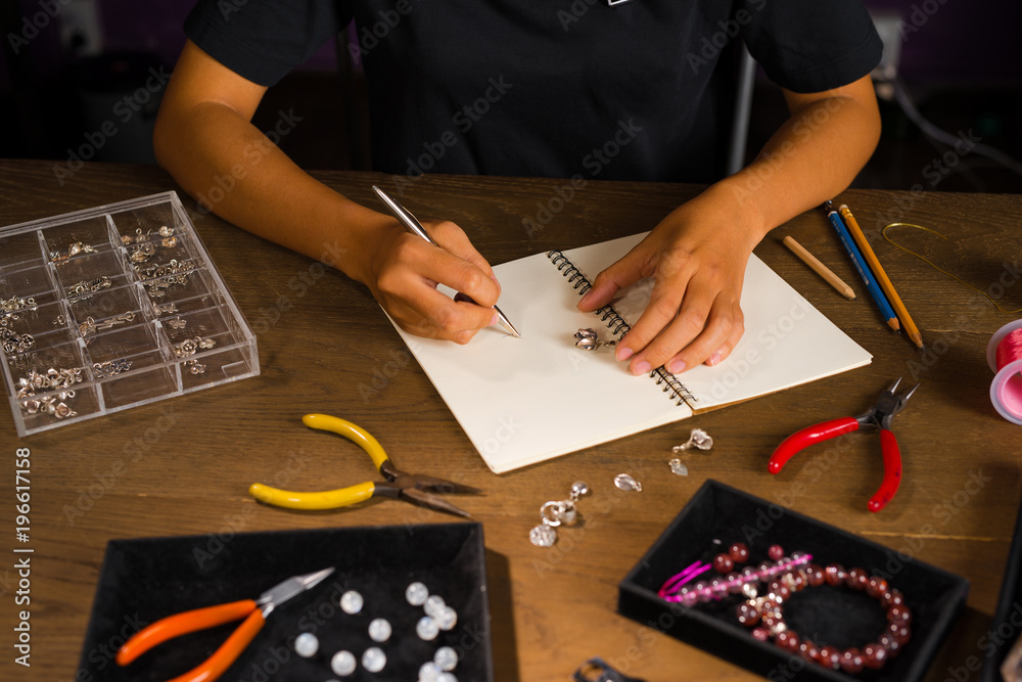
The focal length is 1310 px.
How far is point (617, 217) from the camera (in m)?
1.00
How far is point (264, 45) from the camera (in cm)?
103.3
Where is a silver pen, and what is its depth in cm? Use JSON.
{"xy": [424, 234], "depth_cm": 87.9}
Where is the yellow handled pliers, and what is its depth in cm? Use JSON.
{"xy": [369, 488], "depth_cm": 75.9}
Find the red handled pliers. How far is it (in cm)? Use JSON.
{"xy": [848, 426], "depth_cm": 79.4}
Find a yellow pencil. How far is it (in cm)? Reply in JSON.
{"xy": [881, 276], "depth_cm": 91.4}
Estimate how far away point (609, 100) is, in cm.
109.8
